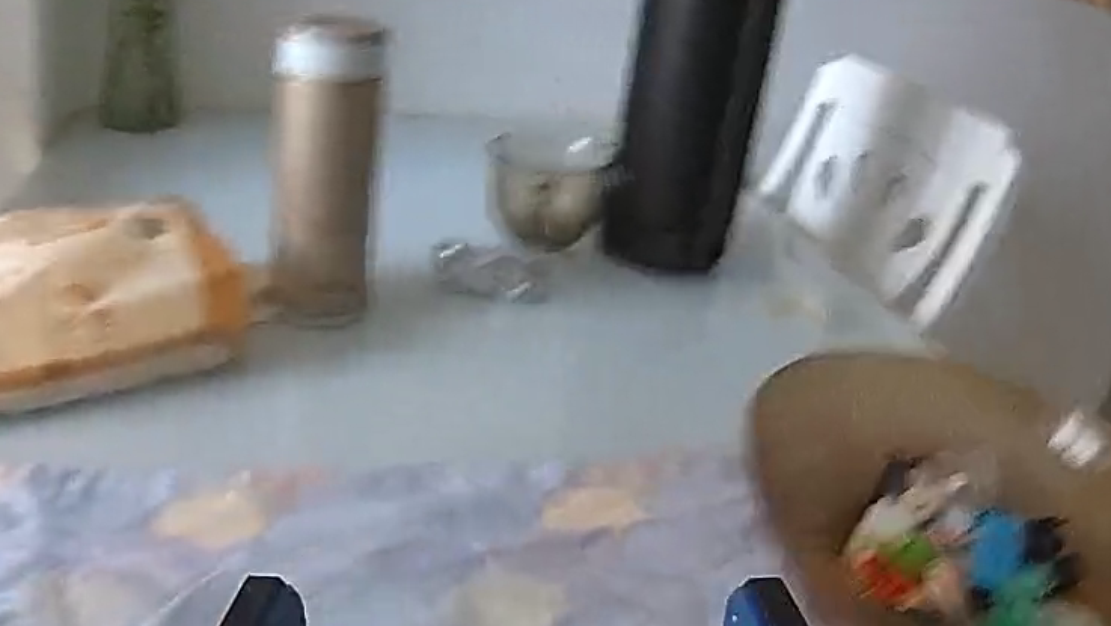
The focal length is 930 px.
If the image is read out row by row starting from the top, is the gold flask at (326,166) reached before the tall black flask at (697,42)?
no
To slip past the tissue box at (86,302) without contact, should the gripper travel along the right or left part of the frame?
right
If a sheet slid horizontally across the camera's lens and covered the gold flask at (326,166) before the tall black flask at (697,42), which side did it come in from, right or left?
left
